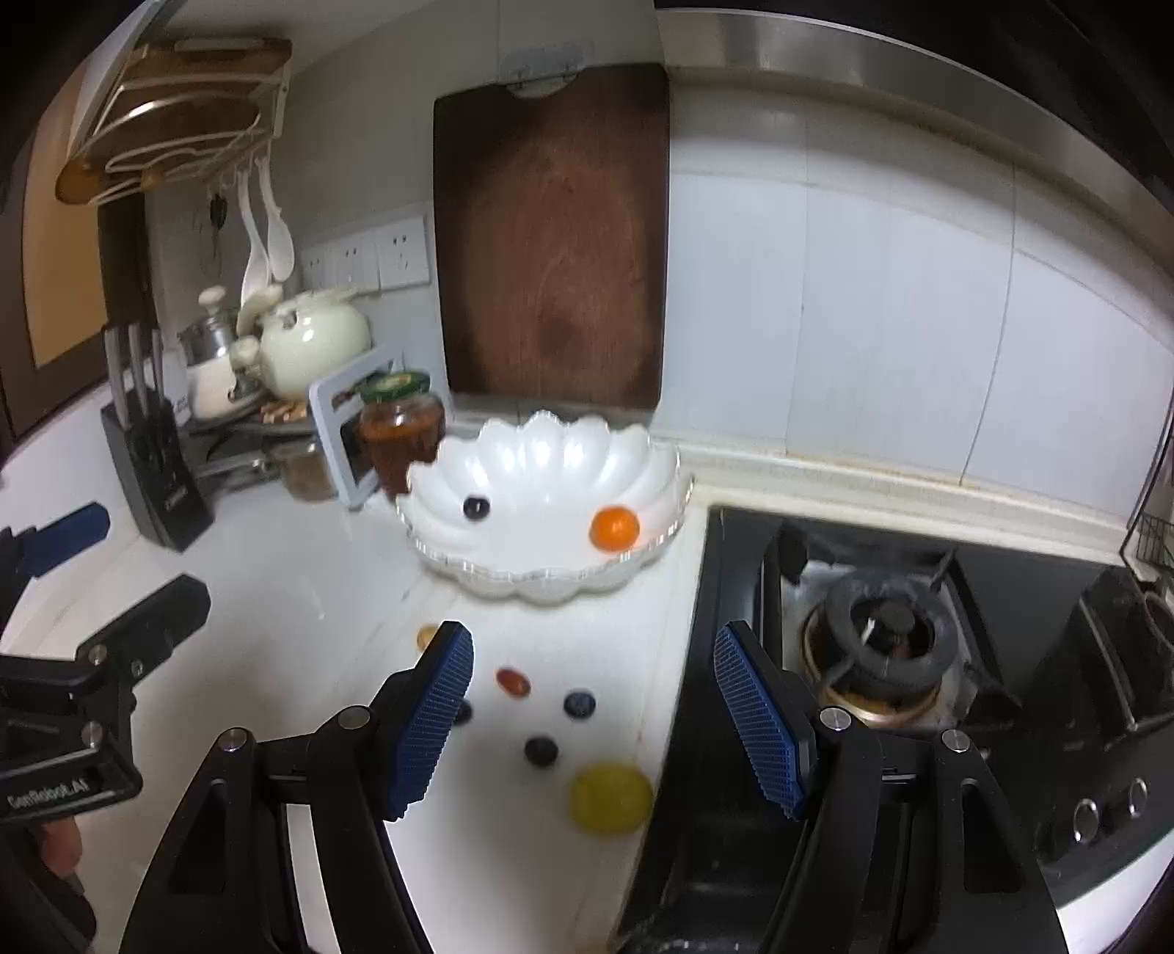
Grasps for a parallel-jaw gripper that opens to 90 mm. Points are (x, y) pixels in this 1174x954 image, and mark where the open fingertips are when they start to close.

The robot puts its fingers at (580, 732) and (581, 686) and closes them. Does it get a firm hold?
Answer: Yes

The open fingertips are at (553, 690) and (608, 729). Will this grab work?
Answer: Yes

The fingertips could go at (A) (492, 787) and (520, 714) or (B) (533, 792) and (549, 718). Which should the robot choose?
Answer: B

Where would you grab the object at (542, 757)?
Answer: [[492, 751], [592, 754]]

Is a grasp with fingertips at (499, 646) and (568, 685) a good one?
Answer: No

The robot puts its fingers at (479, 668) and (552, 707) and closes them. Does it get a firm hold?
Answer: Yes

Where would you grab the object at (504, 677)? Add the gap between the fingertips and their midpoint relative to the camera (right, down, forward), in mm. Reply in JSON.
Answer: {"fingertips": [[497, 703], [529, 670]], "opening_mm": 37, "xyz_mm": [-58, 133, 308]}

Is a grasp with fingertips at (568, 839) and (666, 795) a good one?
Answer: Yes

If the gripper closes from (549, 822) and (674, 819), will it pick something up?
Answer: Yes

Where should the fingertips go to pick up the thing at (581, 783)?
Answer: [[554, 805], [668, 806]]

